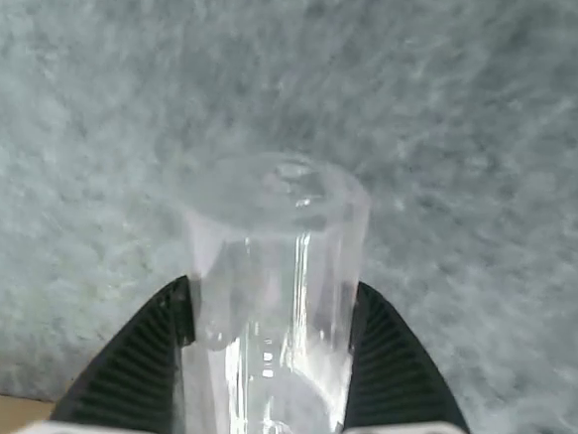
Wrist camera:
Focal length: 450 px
> the depth at the point at <565, 266>? Answer in centimetres. Format: JSON
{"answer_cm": 13.7}
> Judging by depth only, is the point at <26, 260> nearer to the viewer than the point at <302, 128>? Format: JSON
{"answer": false}
> Camera distance of the point at <557, 296>? Answer in centimetres. Format: JSON
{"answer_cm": 14.0}
> Do you think the point at <35, 60> or the point at <97, 401> is closer to the camera? Format: JSON
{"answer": "point at <97, 401>"}
